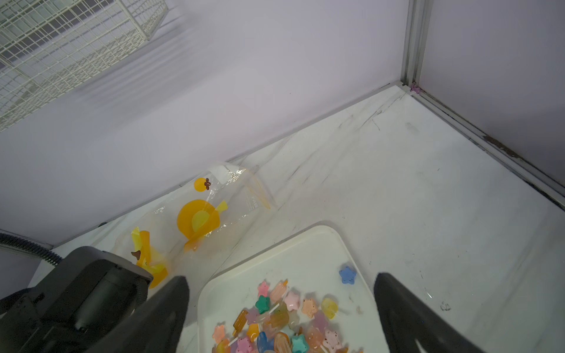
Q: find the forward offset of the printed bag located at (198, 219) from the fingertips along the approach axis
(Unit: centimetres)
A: 26.2
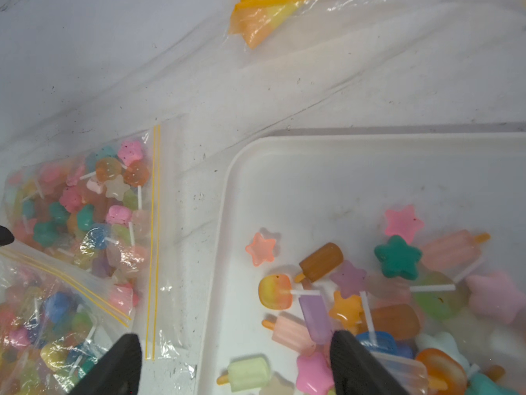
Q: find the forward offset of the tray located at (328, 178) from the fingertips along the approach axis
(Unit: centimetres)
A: 11.0
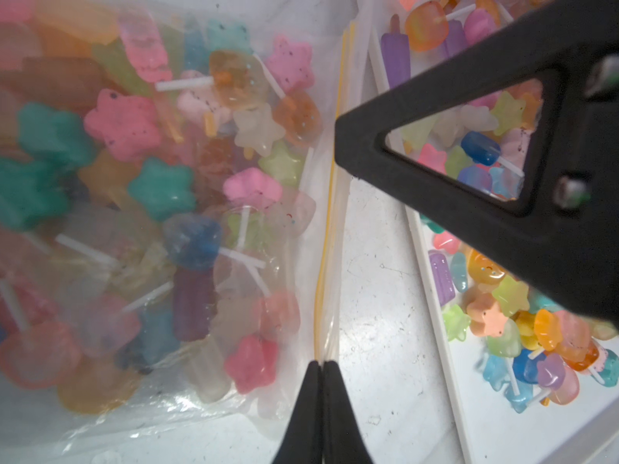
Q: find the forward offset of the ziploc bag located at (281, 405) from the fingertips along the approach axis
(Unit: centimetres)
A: 1.6
